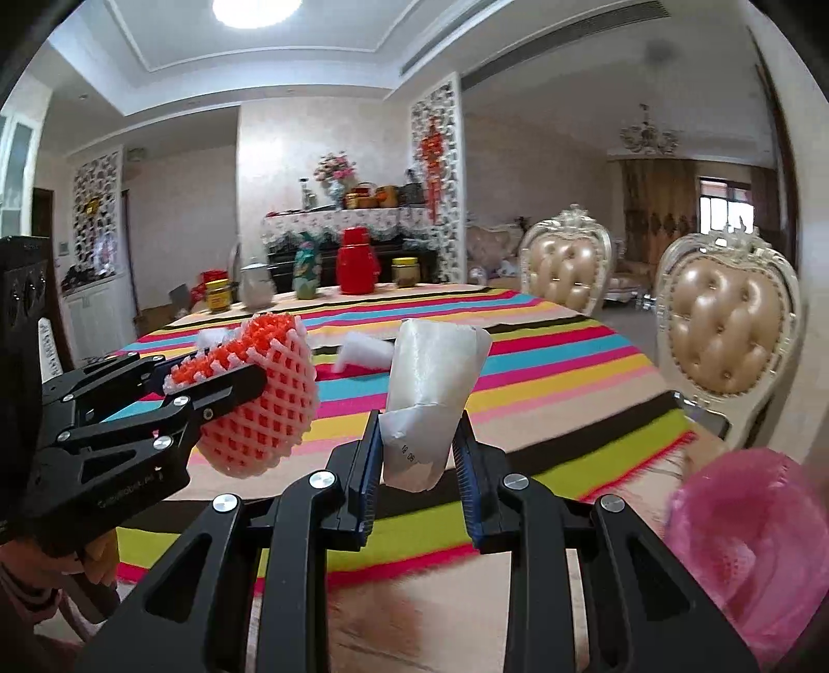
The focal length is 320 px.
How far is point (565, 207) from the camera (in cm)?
417.1
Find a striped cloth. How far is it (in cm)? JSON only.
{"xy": [580, 410], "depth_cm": 36.0}
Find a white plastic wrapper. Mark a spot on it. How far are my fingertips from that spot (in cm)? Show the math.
Where the fingertips would meet: pixel (420, 430), depth ≈ 12.9 cm
White plastic wrapper: pixel (439, 358), depth ≈ 11.7 cm
Forward = object depth - fingertip depth = 11.7 - 12.9 = -1.2 cm
Right of the fingertips ≈ 0.7 cm
Down from the fingertips ≈ -3.1 cm
Straight-line distance = √(forward² + right² + down²) = √((-1.2)² + 0.7² + (-3.1)²) = 3.4 cm
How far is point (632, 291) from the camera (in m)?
3.835
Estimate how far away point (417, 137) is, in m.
2.849
